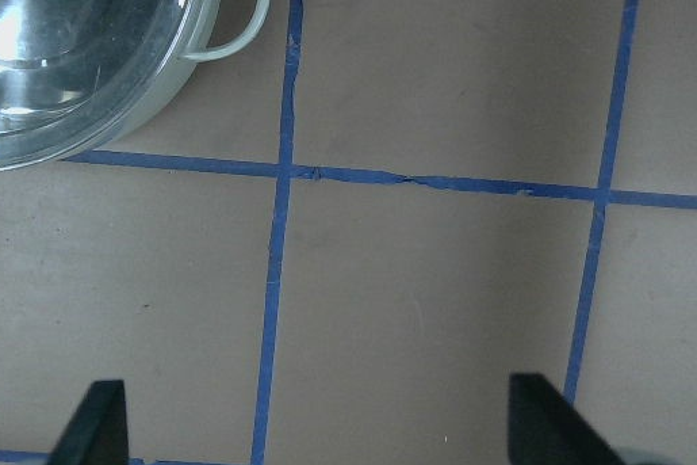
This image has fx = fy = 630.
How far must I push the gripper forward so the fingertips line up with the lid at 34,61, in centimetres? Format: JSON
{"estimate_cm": 22.5}
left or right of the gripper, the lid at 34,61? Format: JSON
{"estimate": "left"}
